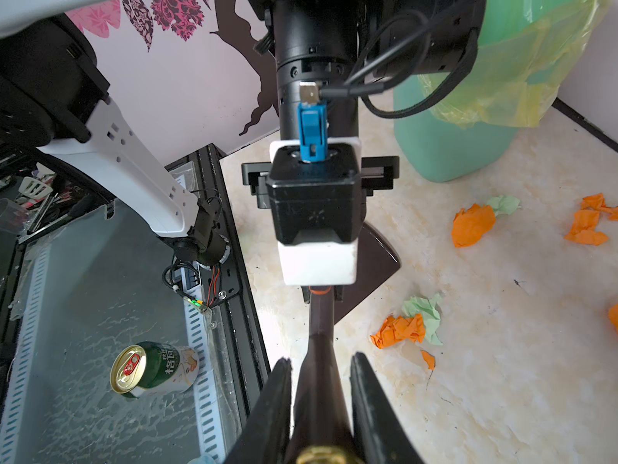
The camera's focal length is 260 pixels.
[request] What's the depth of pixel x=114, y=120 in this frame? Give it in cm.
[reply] 27.0 cm
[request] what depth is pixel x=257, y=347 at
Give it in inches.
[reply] 18.1 in
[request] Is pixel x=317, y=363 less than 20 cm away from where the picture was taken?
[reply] yes
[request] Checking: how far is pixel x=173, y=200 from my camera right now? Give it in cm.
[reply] 36.4 cm
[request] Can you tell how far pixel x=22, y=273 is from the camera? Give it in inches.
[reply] 26.4 in
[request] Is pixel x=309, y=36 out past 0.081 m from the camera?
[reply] yes
